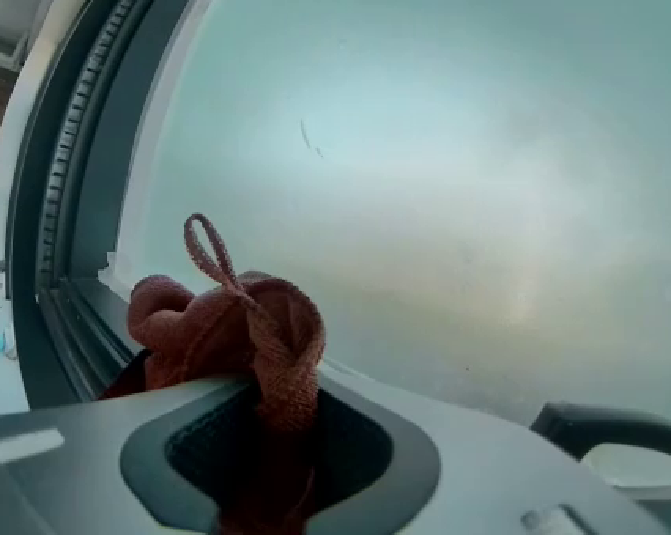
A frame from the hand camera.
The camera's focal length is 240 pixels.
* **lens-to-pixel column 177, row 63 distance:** 17.7 cm
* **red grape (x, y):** Not found
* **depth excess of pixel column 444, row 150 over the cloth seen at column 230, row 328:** 2.2 cm
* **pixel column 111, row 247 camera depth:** 19.7 cm
